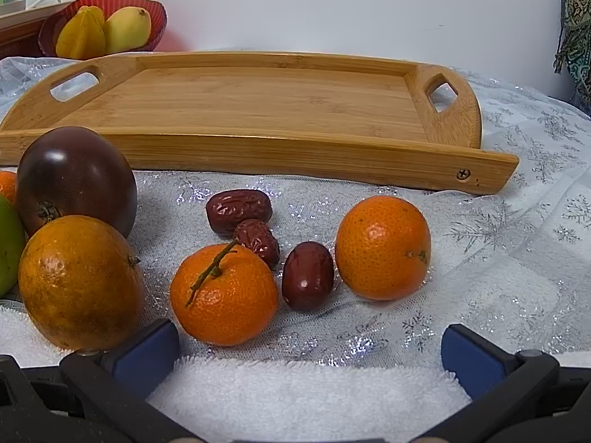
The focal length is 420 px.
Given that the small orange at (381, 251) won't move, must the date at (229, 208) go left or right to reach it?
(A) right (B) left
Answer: (A) right
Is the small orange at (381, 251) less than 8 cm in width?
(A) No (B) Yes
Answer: (B) Yes
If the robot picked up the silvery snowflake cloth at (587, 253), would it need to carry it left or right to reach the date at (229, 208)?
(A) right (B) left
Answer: (B) left
